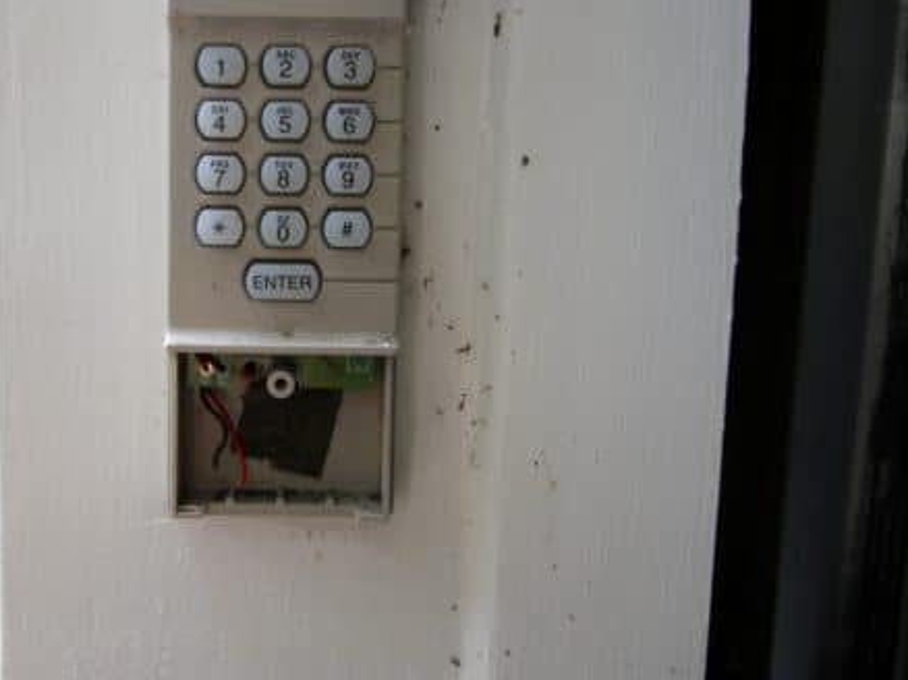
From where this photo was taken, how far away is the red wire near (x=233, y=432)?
roughly 27.6 cm
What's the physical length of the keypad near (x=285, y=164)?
roughly 5.6 cm
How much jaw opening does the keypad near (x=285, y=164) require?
roughly 3.9 cm
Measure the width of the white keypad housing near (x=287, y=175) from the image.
roughly 4.8 cm
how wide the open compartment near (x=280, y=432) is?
roughly 4.9 cm
